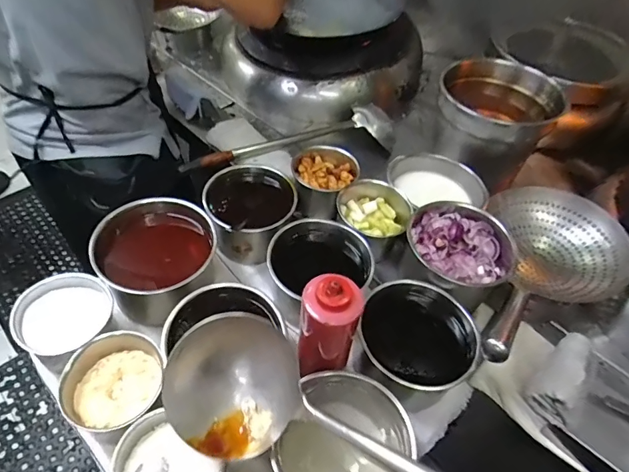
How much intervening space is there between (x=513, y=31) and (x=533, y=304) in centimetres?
82.6

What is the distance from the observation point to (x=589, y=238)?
80.8cm

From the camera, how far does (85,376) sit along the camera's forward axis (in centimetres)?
54.9

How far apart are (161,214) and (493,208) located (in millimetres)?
627

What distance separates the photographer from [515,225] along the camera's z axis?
0.85m

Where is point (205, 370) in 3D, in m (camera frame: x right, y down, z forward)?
(-0.116, 0.141, 0.445)

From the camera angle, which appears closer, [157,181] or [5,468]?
[157,181]

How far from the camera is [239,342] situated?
46.5 centimetres

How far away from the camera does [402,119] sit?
1184mm

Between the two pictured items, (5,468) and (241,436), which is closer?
(241,436)

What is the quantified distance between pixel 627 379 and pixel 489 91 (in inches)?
23.32

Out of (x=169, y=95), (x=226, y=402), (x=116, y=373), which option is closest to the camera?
(x=226, y=402)

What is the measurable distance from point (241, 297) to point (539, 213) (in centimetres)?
60.1

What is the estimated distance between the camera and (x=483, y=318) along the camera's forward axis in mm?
725

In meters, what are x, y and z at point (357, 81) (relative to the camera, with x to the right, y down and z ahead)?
(0.105, -0.387, 1.081)

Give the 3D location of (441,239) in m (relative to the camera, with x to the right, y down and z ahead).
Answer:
(0.189, 0.005, 0.664)

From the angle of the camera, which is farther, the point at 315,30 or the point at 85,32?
the point at 315,30

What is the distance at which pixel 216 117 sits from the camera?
0.94 metres

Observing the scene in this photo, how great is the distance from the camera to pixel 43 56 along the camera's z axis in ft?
2.07

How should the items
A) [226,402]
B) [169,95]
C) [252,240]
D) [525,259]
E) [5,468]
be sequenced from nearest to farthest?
1. [226,402]
2. [252,240]
3. [525,259]
4. [169,95]
5. [5,468]

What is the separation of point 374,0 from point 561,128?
61.7 centimetres

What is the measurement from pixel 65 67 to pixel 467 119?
701mm

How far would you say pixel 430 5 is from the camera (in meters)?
1.54
